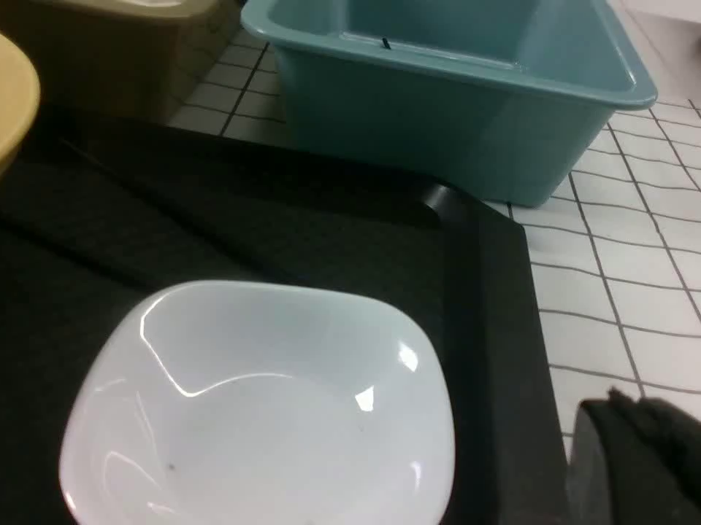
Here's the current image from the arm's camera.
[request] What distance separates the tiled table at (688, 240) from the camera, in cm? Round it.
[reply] Approx. 42 centimetres.
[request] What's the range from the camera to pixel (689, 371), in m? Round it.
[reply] Approx. 0.32 metres.
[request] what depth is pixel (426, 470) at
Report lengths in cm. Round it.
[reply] Approx. 23 centimetres.
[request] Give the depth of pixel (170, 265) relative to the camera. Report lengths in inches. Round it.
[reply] Approx. 13 inches.
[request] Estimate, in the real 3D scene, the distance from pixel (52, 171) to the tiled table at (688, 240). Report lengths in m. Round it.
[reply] Approx. 0.39 metres.
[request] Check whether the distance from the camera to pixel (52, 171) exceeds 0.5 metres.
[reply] No.
